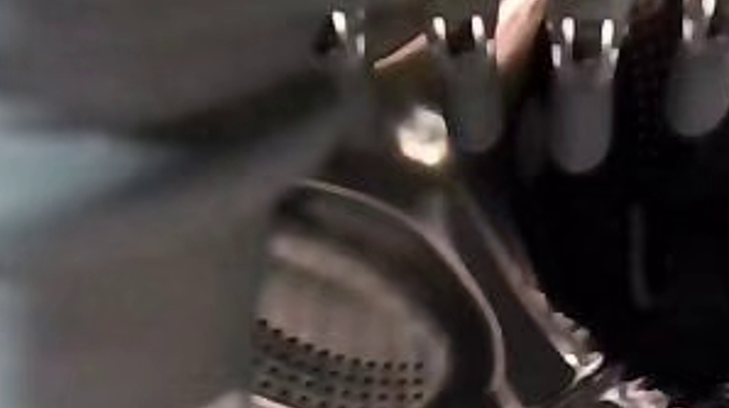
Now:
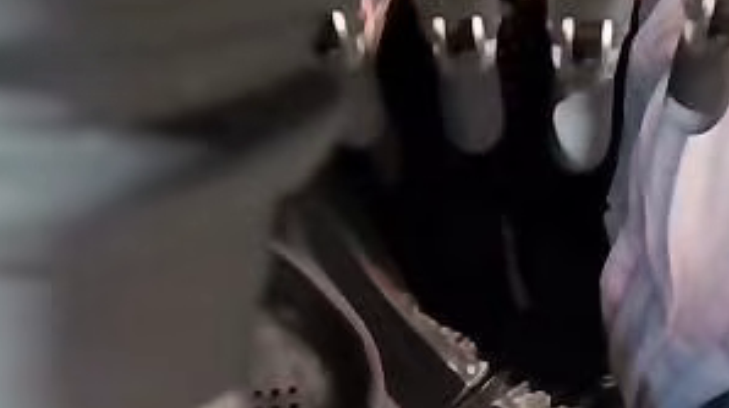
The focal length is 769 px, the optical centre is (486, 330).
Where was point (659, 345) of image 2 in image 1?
out of view
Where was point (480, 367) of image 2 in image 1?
[594, 358]
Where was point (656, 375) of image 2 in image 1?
out of view
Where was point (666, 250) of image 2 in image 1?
out of view
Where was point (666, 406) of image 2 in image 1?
out of view
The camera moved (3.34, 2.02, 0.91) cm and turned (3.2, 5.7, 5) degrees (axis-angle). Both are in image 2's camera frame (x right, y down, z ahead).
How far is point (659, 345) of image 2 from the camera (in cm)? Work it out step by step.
In image 1: out of view, so can't triangulate
Depth by eye: about 32.4 cm
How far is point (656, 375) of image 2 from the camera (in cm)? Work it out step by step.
In image 1: out of view, so can't triangulate
Depth by eye: about 33.5 cm
